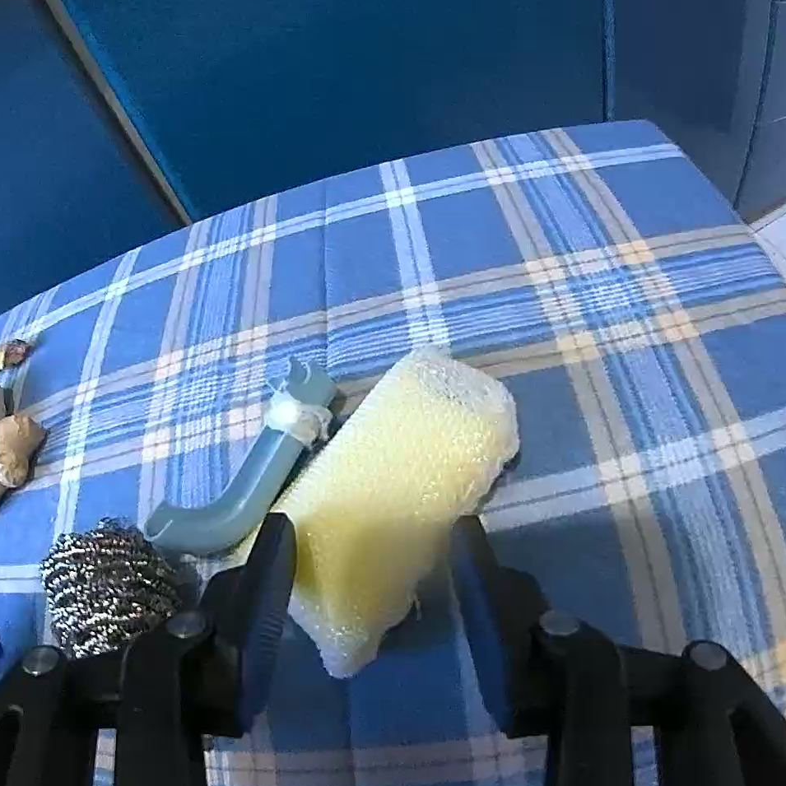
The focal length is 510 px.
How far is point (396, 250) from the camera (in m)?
0.200
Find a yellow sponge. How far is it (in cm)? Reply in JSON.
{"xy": [376, 507], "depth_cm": 12.4}
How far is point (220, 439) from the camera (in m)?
0.172
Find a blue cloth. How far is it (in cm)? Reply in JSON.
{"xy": [696, 485], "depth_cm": 12.3}
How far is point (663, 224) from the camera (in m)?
0.175
